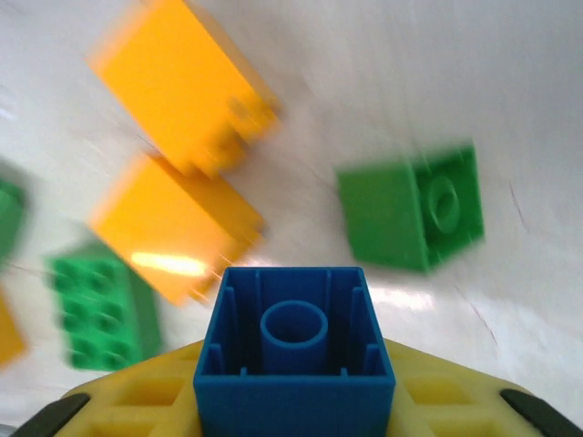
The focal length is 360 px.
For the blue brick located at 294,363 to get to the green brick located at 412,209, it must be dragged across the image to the right.
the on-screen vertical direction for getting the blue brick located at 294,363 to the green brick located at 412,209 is up
